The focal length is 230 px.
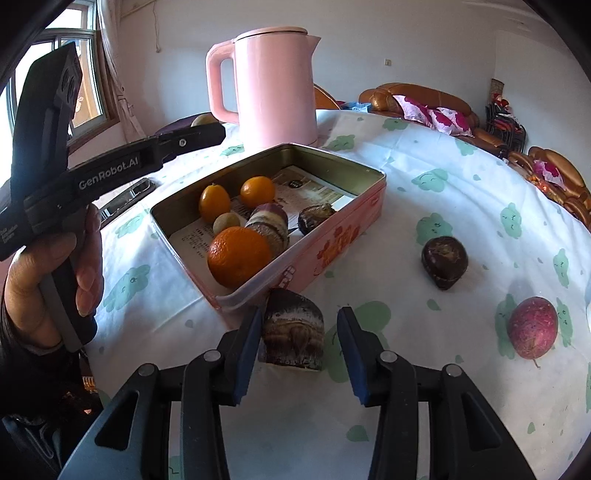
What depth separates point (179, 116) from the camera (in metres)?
1.78

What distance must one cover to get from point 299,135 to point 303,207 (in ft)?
0.57

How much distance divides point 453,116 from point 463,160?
275.9cm

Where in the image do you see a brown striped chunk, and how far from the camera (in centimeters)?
(293, 333), 10.1 centimeters

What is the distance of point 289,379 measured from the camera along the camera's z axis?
0.13 m

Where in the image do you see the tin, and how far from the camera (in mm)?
[369, 192], 187 mm

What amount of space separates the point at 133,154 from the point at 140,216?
0.23m

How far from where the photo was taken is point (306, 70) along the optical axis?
0.882 ft

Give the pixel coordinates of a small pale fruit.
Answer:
(226, 222)

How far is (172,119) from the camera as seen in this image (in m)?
1.77

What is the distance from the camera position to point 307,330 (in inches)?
4.09

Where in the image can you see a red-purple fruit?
(533, 326)

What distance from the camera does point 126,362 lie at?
0.13 meters

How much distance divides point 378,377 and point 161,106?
2607 millimetres

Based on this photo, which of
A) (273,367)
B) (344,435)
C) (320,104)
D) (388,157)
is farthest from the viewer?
(320,104)

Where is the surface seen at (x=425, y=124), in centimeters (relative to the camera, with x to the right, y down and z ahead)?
(128.2, -131.0, 174.2)

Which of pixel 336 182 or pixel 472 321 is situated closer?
pixel 472 321

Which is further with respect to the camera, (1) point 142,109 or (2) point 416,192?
(1) point 142,109

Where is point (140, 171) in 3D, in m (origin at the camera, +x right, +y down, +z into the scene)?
(-0.077, -0.041, 0.086)

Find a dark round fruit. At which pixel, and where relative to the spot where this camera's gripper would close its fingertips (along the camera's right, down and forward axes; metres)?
(444, 263), offset (0.117, -0.029, 0.027)

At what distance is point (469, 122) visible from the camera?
2081mm

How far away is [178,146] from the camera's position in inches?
4.64
